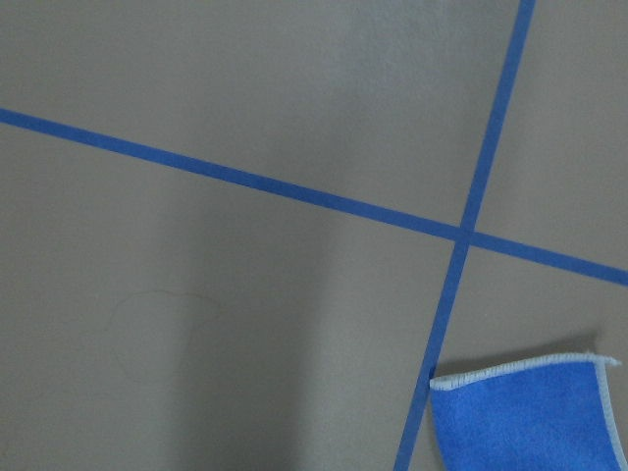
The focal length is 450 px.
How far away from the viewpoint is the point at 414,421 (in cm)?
31.8

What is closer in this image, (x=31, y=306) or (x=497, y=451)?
(x=497, y=451)

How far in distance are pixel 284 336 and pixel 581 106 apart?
0.847 ft

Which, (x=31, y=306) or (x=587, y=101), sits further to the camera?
(x=31, y=306)

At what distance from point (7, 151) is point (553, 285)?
1.313 ft

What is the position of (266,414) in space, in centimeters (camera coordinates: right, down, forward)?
(-3.5, 12.8, 32.2)

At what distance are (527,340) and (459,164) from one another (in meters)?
0.13

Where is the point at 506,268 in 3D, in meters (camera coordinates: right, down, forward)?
(0.132, 0.024, 0.312)

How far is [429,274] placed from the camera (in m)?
0.32

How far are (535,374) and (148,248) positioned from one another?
283 mm

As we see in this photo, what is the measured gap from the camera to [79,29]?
0.33 m

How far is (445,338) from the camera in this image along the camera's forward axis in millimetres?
316

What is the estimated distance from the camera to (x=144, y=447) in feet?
1.07

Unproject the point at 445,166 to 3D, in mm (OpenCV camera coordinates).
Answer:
(90, -47, 313)

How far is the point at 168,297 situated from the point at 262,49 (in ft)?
0.62

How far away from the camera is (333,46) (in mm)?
316

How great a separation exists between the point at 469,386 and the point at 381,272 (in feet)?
0.32

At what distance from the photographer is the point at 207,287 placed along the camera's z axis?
32.3 centimetres

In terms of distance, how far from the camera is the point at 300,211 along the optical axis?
31.9 centimetres

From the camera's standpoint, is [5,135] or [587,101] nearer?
[587,101]

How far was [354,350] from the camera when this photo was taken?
31.9cm
